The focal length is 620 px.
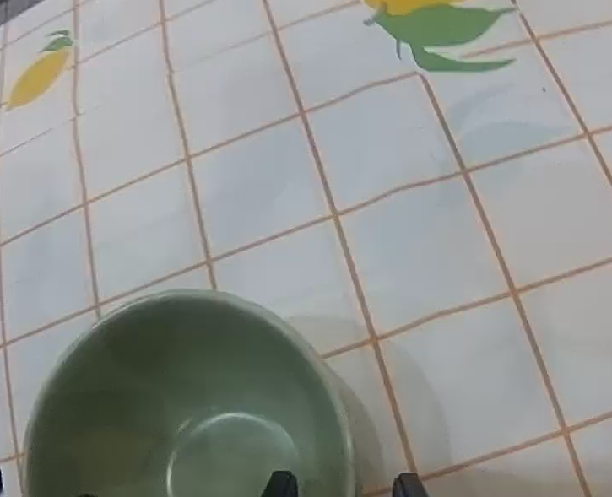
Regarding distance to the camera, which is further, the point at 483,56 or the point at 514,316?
the point at 483,56

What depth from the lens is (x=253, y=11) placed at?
28.4cm

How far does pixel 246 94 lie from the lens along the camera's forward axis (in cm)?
26.5

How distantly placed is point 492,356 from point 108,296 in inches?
5.88

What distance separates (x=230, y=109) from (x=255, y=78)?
0.017m

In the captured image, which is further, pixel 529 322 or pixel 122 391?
pixel 529 322

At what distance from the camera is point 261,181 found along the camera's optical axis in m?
0.247

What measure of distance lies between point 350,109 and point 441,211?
58 millimetres

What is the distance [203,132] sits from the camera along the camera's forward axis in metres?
0.264

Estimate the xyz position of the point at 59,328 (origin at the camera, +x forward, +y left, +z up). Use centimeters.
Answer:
(24.7, 10.2, -3.1)

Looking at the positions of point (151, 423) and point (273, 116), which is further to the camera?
point (273, 116)

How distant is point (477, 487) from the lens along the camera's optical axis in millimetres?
184

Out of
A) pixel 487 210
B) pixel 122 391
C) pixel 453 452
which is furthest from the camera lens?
pixel 487 210

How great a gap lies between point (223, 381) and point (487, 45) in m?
0.172

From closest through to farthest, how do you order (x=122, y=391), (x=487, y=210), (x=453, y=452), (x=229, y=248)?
(x=122, y=391) < (x=453, y=452) < (x=487, y=210) < (x=229, y=248)

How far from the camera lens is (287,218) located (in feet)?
0.780

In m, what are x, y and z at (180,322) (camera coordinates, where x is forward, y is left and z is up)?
(0.161, 0.033, -0.019)

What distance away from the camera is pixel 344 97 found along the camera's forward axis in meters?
0.252

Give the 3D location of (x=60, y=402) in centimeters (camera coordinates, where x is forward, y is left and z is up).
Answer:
(15.8, 6.7, -4.0)

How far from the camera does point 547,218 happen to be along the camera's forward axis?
21.2 cm

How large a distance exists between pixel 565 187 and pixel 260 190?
115 mm

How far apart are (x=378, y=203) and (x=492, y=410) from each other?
0.278 feet

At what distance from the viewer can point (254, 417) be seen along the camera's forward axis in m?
0.176
